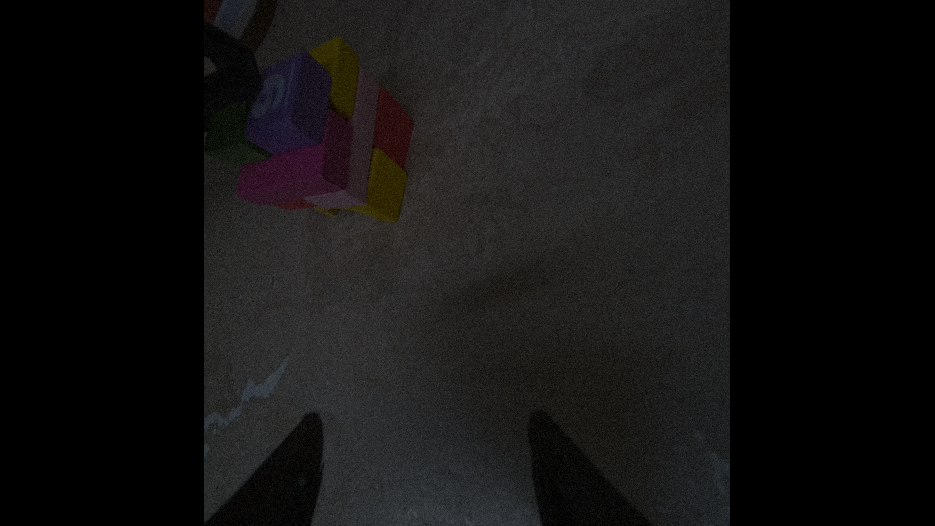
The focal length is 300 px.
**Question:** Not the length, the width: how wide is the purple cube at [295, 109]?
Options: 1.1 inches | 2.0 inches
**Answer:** 1.1 inches

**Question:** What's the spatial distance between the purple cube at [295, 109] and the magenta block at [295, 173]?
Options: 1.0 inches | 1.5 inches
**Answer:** 1.0 inches

